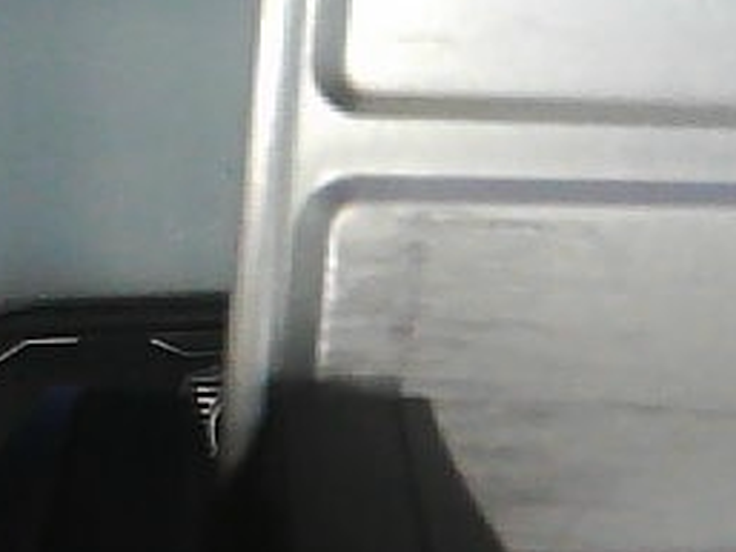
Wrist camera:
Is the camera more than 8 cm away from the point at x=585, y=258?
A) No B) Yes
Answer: B
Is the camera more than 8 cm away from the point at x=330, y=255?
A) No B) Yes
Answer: B
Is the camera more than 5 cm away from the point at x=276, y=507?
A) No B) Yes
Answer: B
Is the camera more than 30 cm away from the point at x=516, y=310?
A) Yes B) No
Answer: B
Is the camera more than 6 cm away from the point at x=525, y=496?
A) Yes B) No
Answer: A
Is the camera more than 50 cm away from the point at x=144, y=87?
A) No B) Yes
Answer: B
